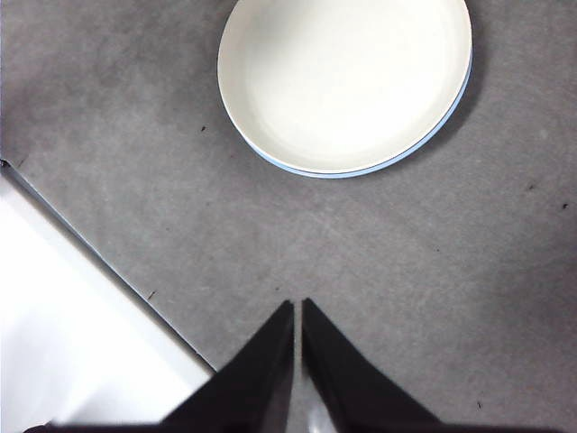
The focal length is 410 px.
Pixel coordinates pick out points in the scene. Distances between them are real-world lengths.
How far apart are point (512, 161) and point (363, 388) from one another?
279 millimetres

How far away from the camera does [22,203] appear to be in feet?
1.38

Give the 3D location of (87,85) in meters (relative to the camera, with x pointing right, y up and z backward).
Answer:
(-0.224, 0.139, -0.438)

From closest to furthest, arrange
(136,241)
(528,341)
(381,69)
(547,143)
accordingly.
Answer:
(528,341)
(547,143)
(381,69)
(136,241)

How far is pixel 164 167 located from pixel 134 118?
6.8 cm

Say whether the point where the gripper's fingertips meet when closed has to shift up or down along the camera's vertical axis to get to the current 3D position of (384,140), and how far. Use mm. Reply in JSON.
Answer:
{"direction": "up", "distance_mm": 89}

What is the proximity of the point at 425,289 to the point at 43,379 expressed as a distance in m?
0.34

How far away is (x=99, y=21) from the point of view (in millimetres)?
456

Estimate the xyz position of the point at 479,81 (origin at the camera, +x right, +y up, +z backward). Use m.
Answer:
(0.145, 0.106, -0.323)

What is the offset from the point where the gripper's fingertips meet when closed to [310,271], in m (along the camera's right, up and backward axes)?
(0.011, -0.016, -0.200)

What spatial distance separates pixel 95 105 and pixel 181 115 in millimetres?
106

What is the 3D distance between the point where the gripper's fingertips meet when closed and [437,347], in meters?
0.20

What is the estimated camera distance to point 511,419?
0.26 meters

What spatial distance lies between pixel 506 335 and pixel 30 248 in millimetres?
428

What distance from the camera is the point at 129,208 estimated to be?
0.39 meters

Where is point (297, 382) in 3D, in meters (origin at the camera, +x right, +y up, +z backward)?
(0.002, -0.125, -0.305)

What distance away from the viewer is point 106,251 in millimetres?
380

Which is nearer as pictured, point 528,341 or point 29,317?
point 528,341

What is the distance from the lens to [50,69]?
45.9 centimetres

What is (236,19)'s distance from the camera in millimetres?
365

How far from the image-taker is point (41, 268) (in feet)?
1.30

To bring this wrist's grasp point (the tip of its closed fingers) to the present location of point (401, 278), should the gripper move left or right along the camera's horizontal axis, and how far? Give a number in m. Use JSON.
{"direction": "right", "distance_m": 0.078}

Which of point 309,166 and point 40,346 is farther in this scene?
point 40,346

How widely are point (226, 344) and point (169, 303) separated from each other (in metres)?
0.06

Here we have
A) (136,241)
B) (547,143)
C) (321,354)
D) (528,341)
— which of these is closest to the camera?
(321,354)

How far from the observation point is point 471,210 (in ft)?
0.99

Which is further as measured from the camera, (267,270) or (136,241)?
(136,241)
